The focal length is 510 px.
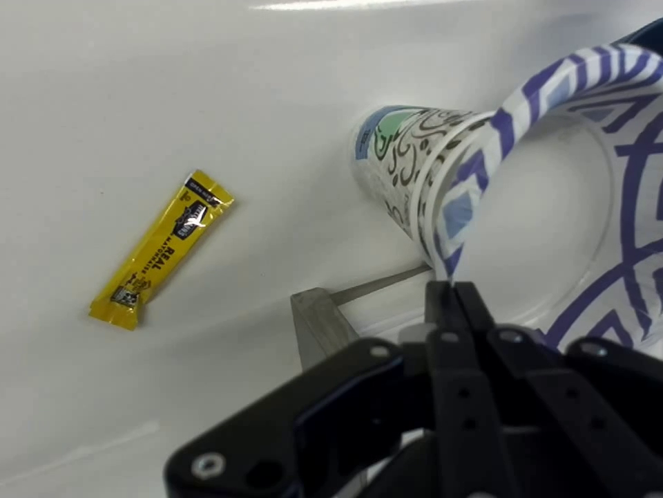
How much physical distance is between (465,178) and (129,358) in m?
0.27

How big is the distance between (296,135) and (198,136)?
0.193 ft

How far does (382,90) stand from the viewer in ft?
1.07

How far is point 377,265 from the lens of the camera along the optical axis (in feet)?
1.25

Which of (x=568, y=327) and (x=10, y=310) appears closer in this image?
(x=568, y=327)

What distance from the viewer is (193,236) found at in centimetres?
31.9

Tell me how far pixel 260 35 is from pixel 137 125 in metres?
0.08

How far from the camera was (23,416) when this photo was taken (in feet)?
1.08

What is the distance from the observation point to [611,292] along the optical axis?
0.24 meters

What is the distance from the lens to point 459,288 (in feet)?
0.52

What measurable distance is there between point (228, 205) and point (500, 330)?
0.734 ft

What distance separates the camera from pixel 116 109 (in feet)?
0.91

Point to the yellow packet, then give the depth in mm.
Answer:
[158,252], 315 mm

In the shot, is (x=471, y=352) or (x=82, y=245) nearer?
(x=471, y=352)

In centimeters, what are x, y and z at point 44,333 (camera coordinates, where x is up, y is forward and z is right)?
(-5.0, 31.2, -17.0)

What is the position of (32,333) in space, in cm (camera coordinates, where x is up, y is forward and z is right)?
(-5.0, 31.0, -17.5)

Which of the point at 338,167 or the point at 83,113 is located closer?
the point at 83,113

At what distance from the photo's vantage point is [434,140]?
0.23m
